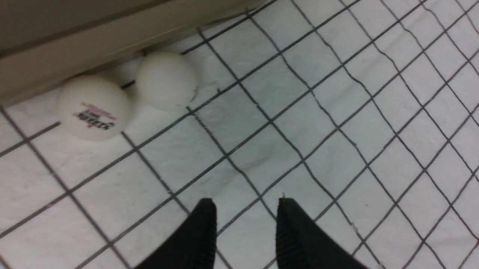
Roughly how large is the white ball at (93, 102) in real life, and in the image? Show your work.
Actual span ≈ 3.8 cm
Edges: (93, 76), (93, 141)
Span in pixels = 141 - 76 = 65 px
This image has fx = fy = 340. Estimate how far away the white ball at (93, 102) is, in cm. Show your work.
Depth = focal length · actual span / span in pixels = 340 · 3.8 / 65 = 19.9 cm
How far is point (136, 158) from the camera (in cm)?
22.3
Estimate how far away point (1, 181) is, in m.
0.19
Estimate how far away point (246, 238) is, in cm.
23.4
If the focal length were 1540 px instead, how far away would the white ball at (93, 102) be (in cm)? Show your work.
Depth = focal length · actual span / span in pixels = 1540 · 3.8 / 65 = 90.0 cm
